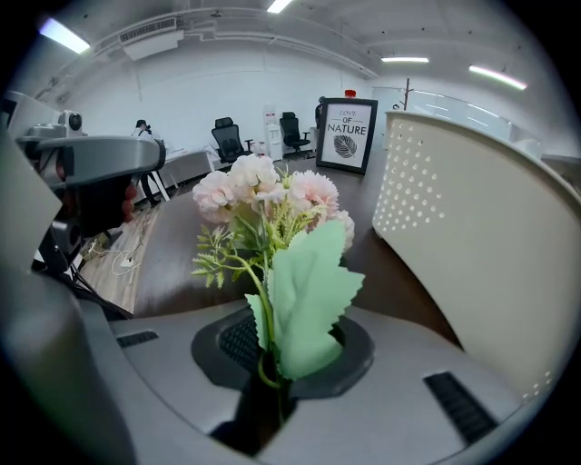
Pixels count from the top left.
Camera distance of the flowers at (271, 204)?
0.11 m
Say the depth of the point at (280, 102).
2.54 m
distance camera the point at (174, 192)
2.38 m
For this image, determine the depth of the point at (217, 145).
2.49 m
Is the point at (314, 143) farther from the camera than the point at (333, 191)?
yes
How far away from the viewer does the point at (388, 186) sit?
0.13 m
If you stretched a string from the flowers at (271, 204) straight to the point at (174, 192), how long would it be?
3.37 m
